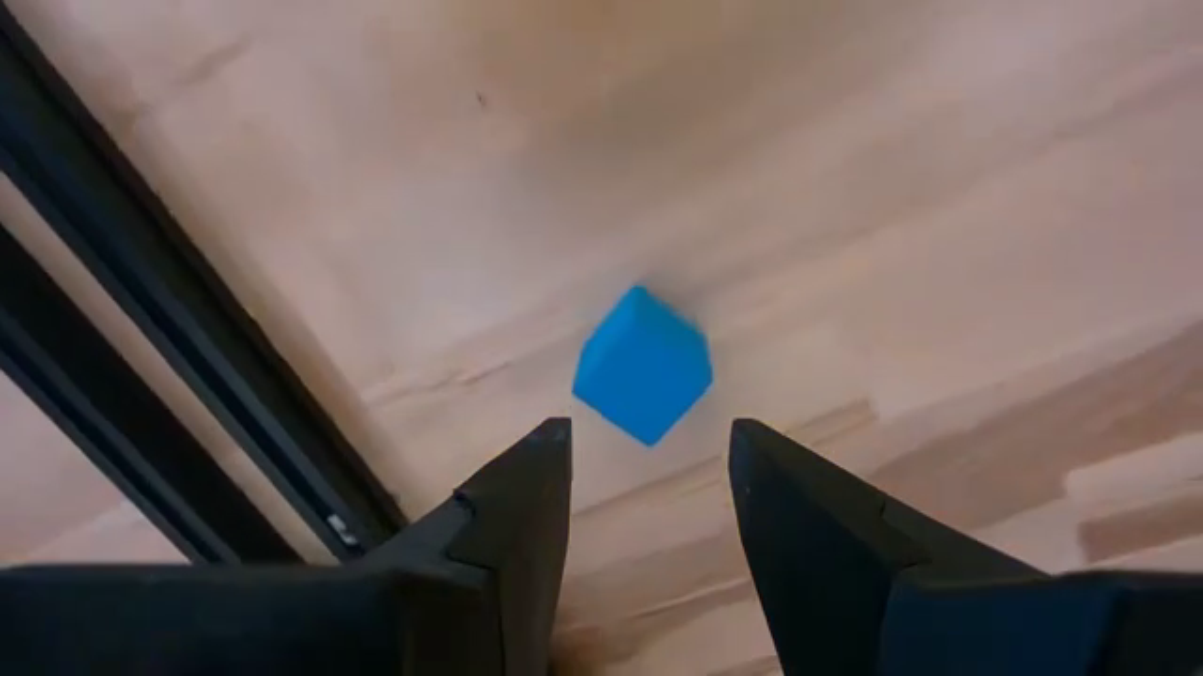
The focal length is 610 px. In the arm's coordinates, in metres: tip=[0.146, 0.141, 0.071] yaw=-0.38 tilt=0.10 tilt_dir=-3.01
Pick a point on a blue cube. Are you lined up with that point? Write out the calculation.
Blue cube: at (645, 374)
Where the gripper would land: (663, 318)
Error right in the picture ~ -0.004 m
Error up in the picture ~ -0.012 m
Picture right, in the arm's axes = (cos(yaw), sin(yaw)) = (cos(-0.38), sin(-0.38)) = (0.929, -0.371)
Picture up, in the arm's axes = (-sin(yaw), cos(yaw)) = (0.371, 0.929)
Move = error right * picture right + error up * picture up = -0.004 * (0.929, -0.371) + (-0.012) * (0.371, 0.929) = (-0.008, -0.010) m
Target = tip + move = (0.146, 0.141) + (-0.008, -0.010) = (0.138, 0.131) m
Distance to move = sqrt((-0.008)**2 + (-0.010)**2) = 0.013 m
Lined up (within 0.02 m)? 0.013 < 0.02, so yes
